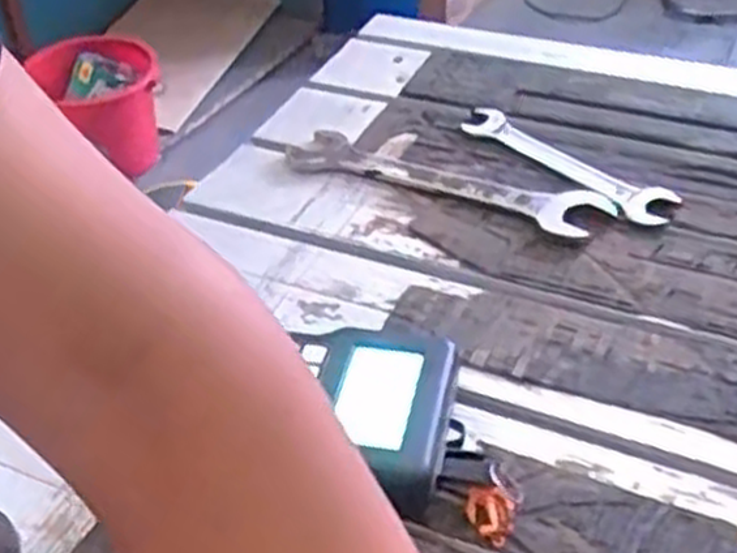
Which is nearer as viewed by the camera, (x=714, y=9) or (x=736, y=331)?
(x=736, y=331)

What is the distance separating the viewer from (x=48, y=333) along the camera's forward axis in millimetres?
262

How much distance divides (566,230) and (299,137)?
280mm

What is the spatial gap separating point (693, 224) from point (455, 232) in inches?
6.42

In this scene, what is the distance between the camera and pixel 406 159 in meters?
0.77

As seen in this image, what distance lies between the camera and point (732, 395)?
560 millimetres

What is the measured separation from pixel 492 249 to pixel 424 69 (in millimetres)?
270

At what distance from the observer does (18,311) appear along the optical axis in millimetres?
258

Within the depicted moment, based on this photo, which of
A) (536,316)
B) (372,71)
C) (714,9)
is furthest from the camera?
(714,9)

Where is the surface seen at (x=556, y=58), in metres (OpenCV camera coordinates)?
(0.172, -0.200, 0.899)

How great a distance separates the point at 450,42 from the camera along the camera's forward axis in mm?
936

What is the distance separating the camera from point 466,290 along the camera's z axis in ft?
2.12

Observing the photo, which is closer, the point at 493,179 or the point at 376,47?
the point at 493,179

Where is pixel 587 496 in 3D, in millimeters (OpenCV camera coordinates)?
(114, 114, 510)

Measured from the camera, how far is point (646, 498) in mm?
508

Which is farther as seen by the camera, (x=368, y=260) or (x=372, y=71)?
(x=372, y=71)

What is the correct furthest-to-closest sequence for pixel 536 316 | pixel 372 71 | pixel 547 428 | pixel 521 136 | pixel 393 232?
pixel 372 71, pixel 521 136, pixel 393 232, pixel 536 316, pixel 547 428

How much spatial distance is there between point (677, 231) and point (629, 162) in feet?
0.31

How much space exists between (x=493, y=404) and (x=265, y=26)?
224.0 centimetres

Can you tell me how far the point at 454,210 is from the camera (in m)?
0.72

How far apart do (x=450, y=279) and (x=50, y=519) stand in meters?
0.29

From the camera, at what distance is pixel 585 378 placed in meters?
0.58

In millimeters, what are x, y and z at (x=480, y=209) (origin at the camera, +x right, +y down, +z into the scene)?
(81, -49, 710)
